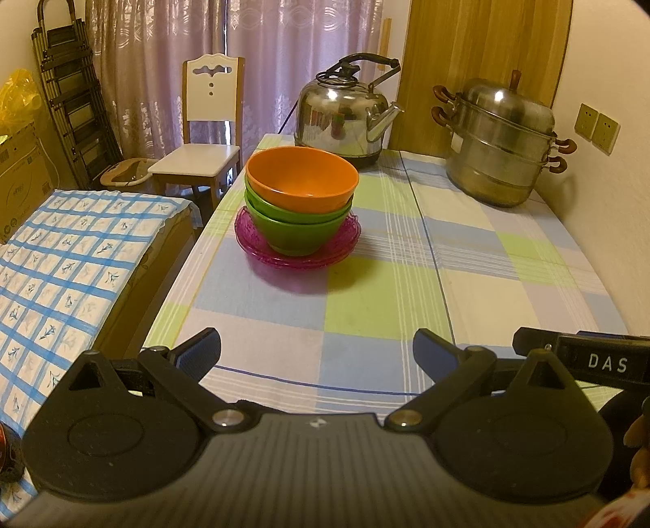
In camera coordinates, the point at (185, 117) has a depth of 1533 millimetres.
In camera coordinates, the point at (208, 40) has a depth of 1275 millimetres.
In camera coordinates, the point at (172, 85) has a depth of 1449 millimetres.
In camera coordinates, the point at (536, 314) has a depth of 398 millimetres.
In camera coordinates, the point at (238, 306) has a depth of 377 millimetres.
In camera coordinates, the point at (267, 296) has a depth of 394 millimetres.
